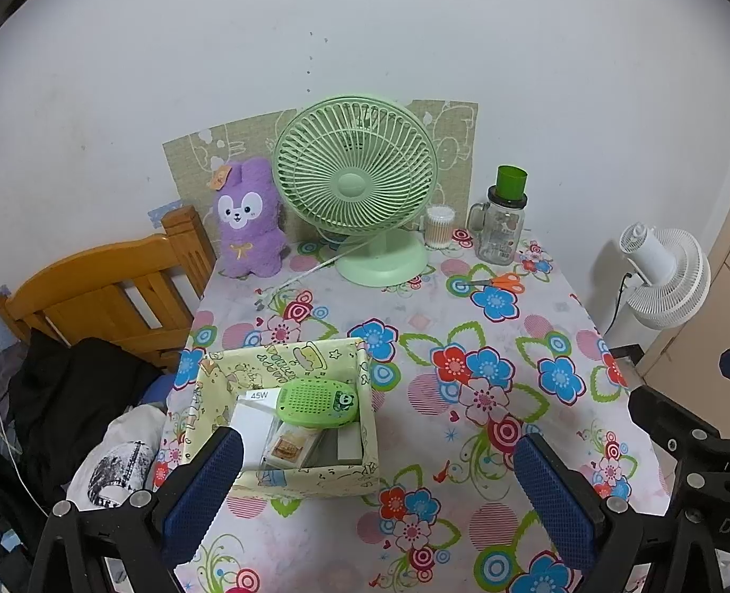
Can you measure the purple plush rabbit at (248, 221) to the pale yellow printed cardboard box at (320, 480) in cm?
45.0
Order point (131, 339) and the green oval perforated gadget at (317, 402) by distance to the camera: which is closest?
green oval perforated gadget at (317, 402)
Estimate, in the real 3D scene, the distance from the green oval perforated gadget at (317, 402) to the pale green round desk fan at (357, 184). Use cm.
26.4
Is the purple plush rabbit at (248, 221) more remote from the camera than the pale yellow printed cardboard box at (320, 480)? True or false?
True
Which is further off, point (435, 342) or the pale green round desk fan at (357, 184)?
point (435, 342)
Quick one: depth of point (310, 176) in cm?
39.2
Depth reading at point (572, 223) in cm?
69.3
